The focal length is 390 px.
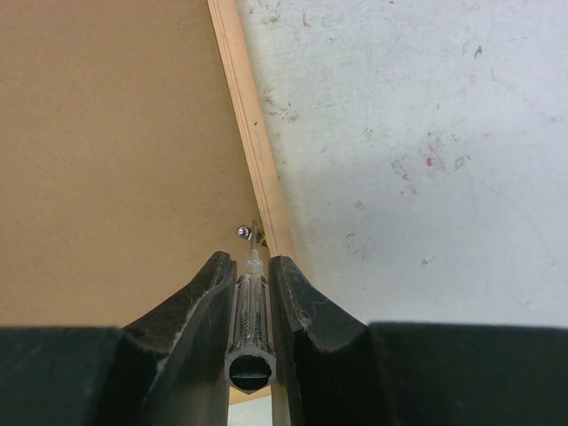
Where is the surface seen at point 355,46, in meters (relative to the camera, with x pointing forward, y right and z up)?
(0.238, 0.043, 0.102)

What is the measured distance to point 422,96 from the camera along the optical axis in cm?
24.7

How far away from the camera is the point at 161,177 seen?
227 mm

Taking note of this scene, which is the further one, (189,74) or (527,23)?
(527,23)

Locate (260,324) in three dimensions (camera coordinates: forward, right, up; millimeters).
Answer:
(109, -7, -32)

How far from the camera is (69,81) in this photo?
213 mm

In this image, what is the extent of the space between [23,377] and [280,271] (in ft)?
0.29

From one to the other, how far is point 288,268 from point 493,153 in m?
0.20

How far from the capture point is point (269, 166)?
0.23 metres

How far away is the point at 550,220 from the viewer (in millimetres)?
268

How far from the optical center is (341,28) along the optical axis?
0.24m

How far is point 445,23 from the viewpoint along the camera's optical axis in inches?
9.54

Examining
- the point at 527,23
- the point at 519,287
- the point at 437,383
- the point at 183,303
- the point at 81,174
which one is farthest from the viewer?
the point at 519,287

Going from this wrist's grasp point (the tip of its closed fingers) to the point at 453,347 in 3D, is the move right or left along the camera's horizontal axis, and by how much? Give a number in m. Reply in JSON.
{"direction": "right", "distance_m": 0.027}

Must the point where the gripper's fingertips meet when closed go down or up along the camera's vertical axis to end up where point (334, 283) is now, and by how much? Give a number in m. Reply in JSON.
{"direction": "down", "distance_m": 0.028}

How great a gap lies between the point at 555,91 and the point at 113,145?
27.9 centimetres

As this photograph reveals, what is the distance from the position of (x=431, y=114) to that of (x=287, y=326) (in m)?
0.21

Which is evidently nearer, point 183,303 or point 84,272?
point 183,303

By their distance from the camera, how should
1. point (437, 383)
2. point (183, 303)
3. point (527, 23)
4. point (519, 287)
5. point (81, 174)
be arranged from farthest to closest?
point (519, 287) > point (527, 23) > point (81, 174) > point (183, 303) > point (437, 383)

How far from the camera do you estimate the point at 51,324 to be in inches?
9.14

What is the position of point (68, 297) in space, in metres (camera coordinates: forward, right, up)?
(0.230, -0.134, -0.053)

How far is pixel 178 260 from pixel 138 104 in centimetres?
9.7

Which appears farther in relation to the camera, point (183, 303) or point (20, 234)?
point (20, 234)

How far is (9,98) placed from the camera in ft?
0.69

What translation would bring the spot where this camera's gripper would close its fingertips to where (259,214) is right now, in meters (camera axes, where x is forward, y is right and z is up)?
(0.091, -0.003, 0.017)

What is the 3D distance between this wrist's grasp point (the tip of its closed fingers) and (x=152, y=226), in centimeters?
10.7

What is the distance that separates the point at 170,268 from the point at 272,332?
145mm
